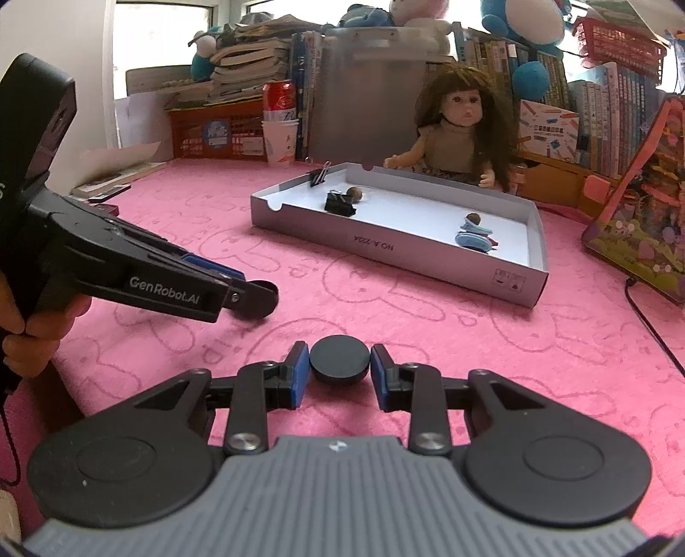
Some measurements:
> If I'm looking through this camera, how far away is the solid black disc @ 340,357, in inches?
6.2 inches
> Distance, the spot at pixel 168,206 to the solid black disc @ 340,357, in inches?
15.3 inches
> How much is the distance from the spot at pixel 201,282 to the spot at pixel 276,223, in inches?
8.2 inches
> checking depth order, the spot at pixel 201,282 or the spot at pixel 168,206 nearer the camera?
the spot at pixel 201,282
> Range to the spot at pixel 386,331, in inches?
8.3 inches
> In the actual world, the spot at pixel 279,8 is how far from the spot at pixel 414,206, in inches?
32.9 inches
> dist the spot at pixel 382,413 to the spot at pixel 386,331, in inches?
2.6 inches
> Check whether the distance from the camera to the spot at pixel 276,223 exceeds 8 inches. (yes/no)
yes
